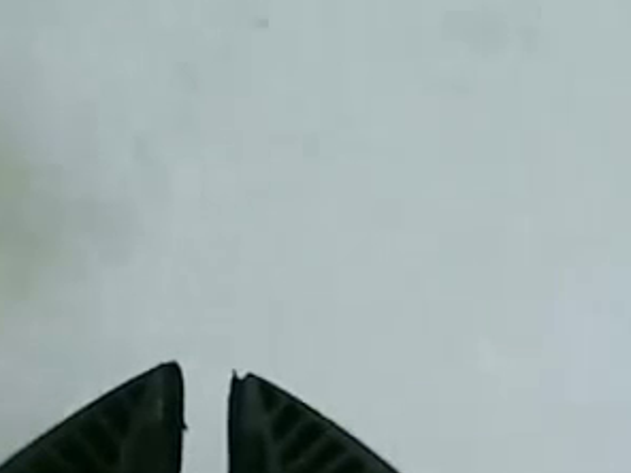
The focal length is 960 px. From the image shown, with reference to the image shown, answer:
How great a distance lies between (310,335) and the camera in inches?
6.51

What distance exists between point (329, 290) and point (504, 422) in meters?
0.041

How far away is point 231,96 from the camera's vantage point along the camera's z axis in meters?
0.157

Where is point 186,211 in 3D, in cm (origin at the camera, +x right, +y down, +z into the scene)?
(-2.1, -0.4, 15.8)

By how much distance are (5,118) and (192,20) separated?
0.110ft

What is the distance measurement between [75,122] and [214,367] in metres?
0.047

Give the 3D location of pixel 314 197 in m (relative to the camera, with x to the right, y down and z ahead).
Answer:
(0.000, -0.007, 0.161)

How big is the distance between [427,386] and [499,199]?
0.035 meters

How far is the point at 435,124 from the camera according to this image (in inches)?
6.41

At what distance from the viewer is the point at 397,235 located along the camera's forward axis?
165 millimetres

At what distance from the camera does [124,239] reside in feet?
0.517

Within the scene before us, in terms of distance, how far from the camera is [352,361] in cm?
16.7

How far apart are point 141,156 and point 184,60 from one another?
1.7 cm

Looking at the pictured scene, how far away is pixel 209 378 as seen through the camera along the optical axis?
6.45 inches

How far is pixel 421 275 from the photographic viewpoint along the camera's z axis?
0.167m

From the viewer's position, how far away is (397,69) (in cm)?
16.0

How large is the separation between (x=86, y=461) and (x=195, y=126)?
0.064 m

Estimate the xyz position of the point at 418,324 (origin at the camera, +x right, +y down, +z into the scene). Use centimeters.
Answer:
(1.8, 1.5, 16.8)
